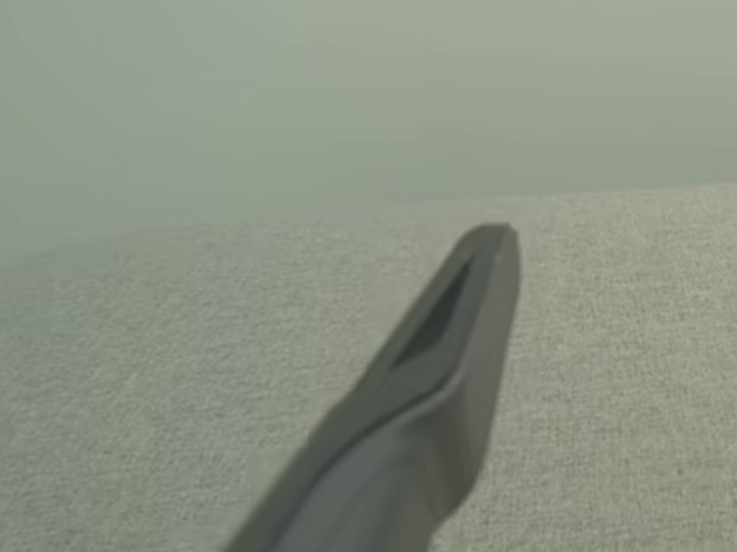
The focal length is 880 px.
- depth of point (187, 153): 31.6 inches.
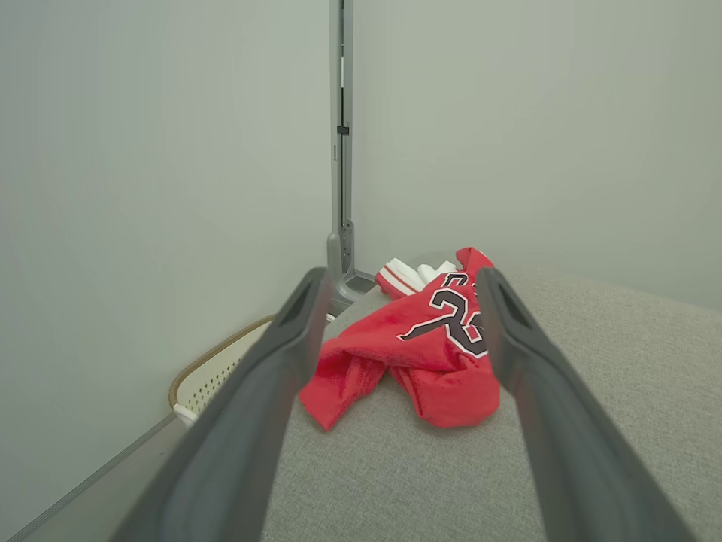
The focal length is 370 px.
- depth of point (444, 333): 12.3 inches.
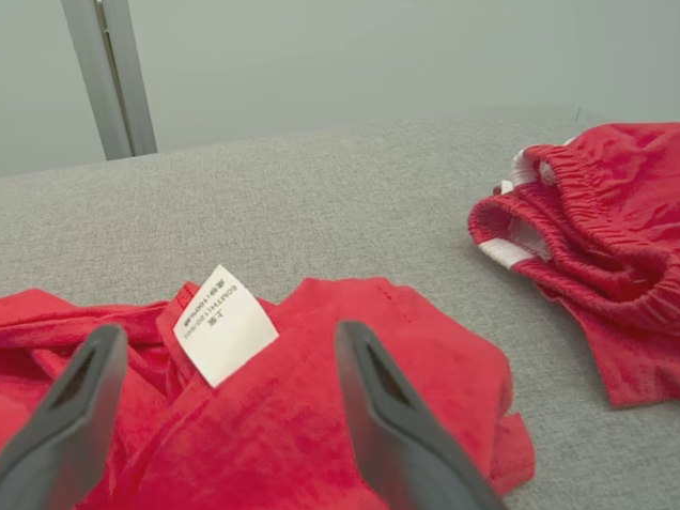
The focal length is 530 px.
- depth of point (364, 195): 13.6 inches.
